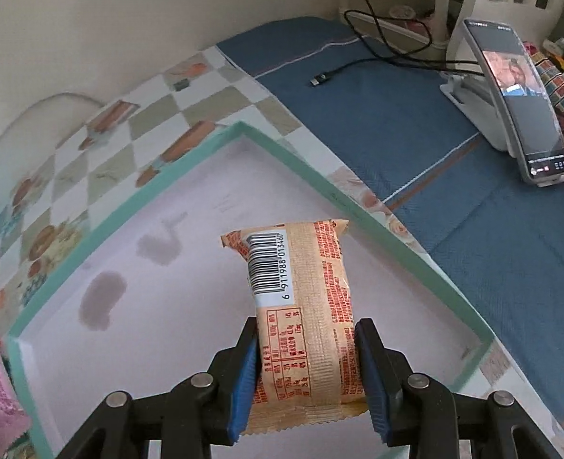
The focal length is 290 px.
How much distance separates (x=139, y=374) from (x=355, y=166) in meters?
0.22

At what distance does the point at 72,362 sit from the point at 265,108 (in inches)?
11.32

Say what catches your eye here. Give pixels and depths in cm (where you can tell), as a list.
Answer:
- stand (478,113): 22.5 cm
- orange snack packet (301,293): 11.2 cm
- cable (322,78)

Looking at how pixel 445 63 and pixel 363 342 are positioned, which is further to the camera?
pixel 445 63

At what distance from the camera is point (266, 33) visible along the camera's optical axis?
38.8 cm

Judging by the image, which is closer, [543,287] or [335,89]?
[543,287]

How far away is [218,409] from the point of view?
0.221 ft

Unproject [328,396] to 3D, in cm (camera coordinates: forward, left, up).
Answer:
(9.5, -1.7, -6.2)

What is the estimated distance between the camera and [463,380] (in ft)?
0.36

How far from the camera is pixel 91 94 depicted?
35.0 centimetres

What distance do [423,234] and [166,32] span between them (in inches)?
17.60

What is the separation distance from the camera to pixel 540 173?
0.17m

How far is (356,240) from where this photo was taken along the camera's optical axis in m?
0.18

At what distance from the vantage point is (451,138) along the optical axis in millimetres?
219

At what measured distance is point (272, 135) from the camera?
0.25m

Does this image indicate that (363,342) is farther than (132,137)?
No

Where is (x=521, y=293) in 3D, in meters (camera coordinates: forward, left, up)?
(0.143, -0.160, -0.040)

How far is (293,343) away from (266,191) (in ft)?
0.44
